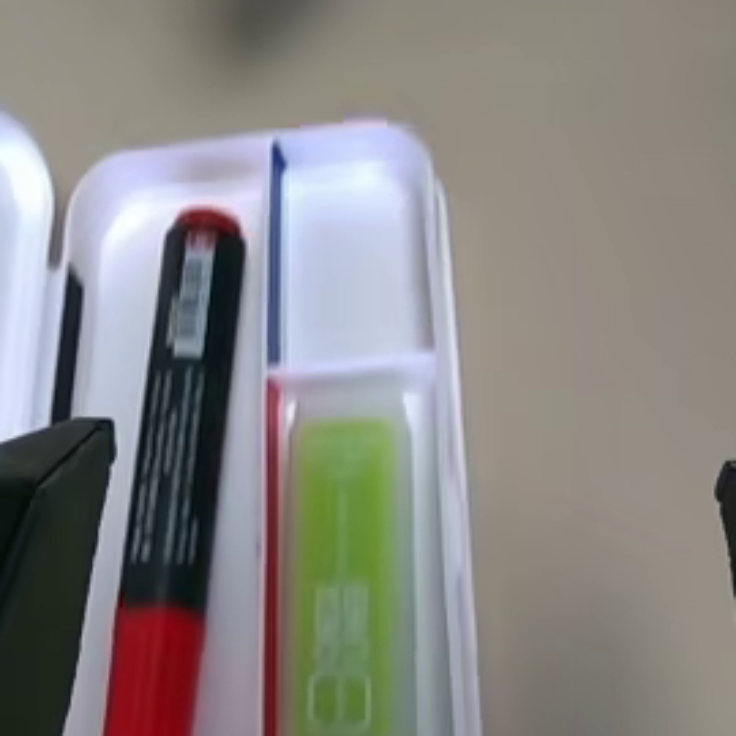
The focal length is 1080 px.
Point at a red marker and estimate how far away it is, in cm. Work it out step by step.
Pixel: (164, 581)
Edges: (131, 496), (215, 505)
Size in the image = √((215 − 131)² + (505 − 496)²) = 84 px
Physical size ≈ 1.6 cm
Depth = focal length × physical size ÷ size in the image = 1080 × 1.6 ÷ 84 = 20.6 cm
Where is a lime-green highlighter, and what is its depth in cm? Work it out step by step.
Pixel: (347, 677)
Edges: (284, 626), (412, 626)
Size in the image = 412 − 284 = 128 px
Physical size ≈ 2.4 cm
Depth = focal length × physical size ÷ size in the image = 1080 × 2.4 ÷ 128 = 20.2 cm
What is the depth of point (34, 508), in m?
0.097
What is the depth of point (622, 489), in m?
0.213
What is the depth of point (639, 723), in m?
0.195
